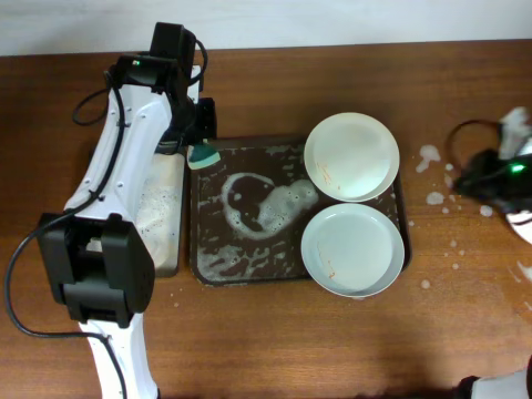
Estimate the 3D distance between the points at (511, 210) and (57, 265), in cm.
58.8
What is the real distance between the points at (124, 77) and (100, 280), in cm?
24.0
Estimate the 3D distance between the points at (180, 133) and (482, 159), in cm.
43.6
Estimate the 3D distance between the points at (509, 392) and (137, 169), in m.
0.496
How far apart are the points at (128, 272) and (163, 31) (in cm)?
34.4
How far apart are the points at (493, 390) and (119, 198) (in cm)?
50.8
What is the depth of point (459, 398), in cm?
70.0
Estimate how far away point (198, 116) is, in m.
0.777
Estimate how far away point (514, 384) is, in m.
0.580
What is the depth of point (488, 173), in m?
0.685
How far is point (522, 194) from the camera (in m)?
0.665
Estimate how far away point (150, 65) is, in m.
0.607
